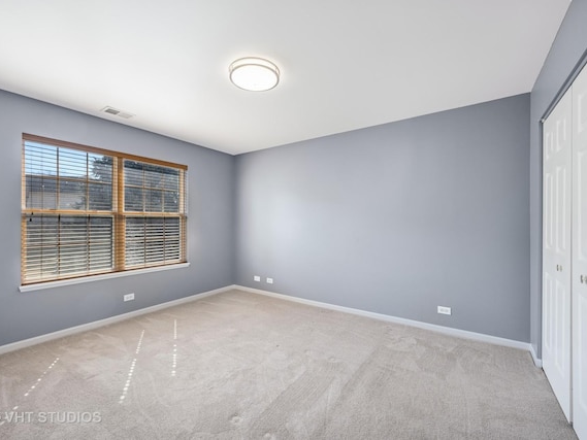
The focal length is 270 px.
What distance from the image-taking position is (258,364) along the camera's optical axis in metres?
2.59

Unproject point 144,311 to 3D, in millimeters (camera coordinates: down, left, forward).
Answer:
(1339, 2177, 3917)

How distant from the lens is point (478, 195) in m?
3.19

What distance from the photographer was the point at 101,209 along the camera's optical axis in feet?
11.6

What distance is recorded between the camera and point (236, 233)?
5393 millimetres

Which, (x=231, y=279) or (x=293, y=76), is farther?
(x=231, y=279)

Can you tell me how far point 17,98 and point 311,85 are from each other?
10.3ft

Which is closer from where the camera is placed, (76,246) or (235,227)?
(76,246)

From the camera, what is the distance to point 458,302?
3.29 metres

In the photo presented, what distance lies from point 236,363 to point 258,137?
3.21m

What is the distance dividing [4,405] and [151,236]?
2460mm

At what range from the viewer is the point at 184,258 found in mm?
4571

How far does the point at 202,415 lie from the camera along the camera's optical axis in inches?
74.3

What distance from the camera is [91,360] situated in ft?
8.48

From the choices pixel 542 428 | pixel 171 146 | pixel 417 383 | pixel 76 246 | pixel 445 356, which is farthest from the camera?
pixel 171 146

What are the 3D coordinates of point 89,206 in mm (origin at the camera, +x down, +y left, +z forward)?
(-172, 2621, 3409)

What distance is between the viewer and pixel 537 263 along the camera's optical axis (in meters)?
2.59

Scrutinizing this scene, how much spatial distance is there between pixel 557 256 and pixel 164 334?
387 cm

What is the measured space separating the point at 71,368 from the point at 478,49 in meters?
4.40

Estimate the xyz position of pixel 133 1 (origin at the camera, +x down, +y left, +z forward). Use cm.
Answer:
(-134, 98, 164)

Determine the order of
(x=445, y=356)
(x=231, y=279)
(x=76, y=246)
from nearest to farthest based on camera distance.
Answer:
(x=445, y=356)
(x=76, y=246)
(x=231, y=279)

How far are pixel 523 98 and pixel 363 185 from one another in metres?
1.91
